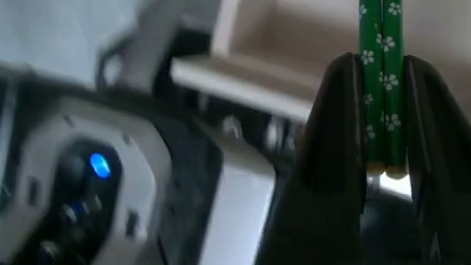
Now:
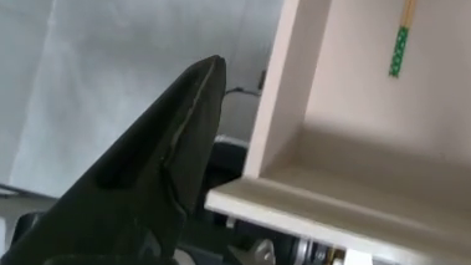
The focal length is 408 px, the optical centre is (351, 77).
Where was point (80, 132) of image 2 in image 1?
[36, 14]
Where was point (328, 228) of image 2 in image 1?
[298, 102]
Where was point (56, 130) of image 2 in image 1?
[9, 10]
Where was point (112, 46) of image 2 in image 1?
out of view
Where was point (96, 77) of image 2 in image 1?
out of view
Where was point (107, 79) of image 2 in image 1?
out of view
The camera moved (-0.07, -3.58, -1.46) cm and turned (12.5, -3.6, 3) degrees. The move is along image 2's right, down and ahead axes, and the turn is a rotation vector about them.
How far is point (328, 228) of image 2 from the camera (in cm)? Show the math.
Same point in image 1: (298, 102)
Lens distortion: small
Without the rotation = (298, 102) rotated by (-12.5, 3.6, -3) degrees = (326, 196)
Disparity in y = 196 - 228 = -32 px
Pixels from centre = 196 - 77 = 119 px
Depth = (focal length × move down - pixels from centre × move ahead) / disparity = (408 × (-3.58) - 119 × (-1.46)) / (-32) = (-1460.64 - (-173.74)) / (-32) = -1286.9 / (-32) = 40.2 cm
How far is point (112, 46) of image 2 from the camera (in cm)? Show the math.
Same point in image 1: out of view, so can't triangulate
Depth ≈ 100.5 cm
